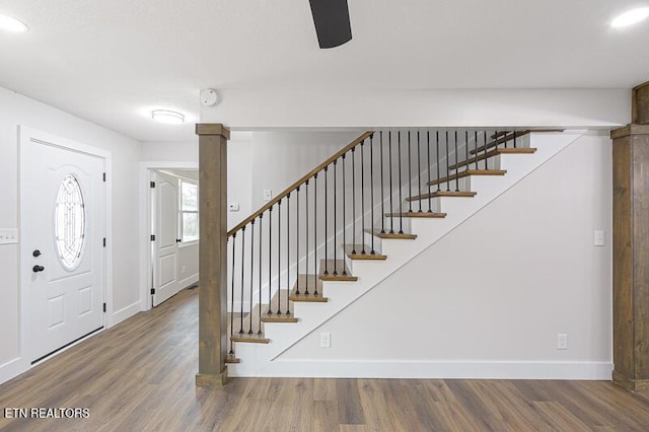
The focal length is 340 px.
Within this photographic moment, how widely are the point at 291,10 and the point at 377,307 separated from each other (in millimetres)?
2215

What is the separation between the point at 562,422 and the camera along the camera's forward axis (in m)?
2.23

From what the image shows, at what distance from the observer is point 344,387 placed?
106 inches

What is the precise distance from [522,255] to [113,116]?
407cm

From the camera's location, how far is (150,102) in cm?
306

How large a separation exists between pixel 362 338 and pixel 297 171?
209 centimetres

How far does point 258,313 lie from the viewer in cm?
345

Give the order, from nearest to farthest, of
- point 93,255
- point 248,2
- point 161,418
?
point 248,2 → point 161,418 → point 93,255

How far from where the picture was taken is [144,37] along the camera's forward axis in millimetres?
1949

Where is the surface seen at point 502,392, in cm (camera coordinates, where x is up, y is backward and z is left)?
(-134, -261, -135)

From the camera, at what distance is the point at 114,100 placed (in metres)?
3.04

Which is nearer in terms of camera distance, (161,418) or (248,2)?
(248,2)

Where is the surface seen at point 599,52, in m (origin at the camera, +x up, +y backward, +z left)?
(1.00, -2.11, -1.68)

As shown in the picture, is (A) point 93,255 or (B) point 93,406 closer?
(B) point 93,406

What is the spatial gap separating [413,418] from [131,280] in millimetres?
3857

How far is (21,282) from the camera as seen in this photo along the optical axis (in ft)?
9.46

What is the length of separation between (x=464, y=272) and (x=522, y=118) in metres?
1.31

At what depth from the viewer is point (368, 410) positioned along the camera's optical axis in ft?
7.79

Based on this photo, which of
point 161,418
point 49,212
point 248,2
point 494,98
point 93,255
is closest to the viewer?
point 248,2

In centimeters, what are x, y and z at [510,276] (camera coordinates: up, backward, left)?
(-50, -286, -155)

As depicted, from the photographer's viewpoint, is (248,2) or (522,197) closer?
(248,2)

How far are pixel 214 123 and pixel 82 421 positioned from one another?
2226 millimetres

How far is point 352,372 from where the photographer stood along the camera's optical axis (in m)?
2.85
